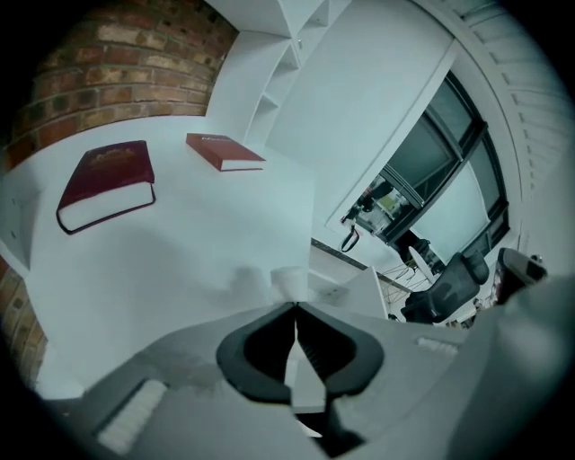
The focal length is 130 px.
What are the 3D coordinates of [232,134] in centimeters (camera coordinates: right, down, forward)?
(-24.7, -41.0, 46.3)

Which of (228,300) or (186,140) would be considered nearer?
(228,300)

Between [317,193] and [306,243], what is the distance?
0.972 m

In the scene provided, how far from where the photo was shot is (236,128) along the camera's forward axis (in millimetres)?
447

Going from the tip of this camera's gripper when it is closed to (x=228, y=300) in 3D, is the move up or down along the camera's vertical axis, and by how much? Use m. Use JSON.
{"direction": "down", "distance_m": 0.023}

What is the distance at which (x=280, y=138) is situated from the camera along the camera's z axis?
35.36 inches

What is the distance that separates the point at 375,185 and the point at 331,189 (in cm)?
71.7

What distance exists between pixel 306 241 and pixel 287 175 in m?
0.342

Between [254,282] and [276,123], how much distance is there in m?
1.090

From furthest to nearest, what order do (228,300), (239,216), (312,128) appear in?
1. (312,128)
2. (239,216)
3. (228,300)

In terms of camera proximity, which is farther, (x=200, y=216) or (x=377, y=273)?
(x=377, y=273)

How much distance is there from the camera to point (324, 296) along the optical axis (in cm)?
44.5

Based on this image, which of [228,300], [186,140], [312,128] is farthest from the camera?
[312,128]

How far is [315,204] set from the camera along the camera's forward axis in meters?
1.218

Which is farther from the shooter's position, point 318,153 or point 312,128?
point 318,153

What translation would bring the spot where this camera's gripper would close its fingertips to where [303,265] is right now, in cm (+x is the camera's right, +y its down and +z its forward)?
(1.1, 0.2, 11.8)

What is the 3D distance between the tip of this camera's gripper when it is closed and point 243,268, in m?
0.097

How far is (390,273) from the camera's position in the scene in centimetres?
161.0

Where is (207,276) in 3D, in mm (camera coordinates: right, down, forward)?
(-100, 52, 143)

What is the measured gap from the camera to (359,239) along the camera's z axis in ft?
4.592

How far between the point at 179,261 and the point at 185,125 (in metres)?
0.540

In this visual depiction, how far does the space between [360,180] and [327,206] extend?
0.369 meters

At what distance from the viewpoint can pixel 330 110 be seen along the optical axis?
0.738 m

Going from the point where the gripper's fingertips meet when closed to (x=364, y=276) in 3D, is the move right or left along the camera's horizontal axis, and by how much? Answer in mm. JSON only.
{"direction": "right", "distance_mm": 216}

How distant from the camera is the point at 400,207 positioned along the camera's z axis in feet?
4.881

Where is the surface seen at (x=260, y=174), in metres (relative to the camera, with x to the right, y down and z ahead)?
(-0.100, -0.184, 0.402)

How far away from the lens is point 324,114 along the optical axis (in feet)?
2.490
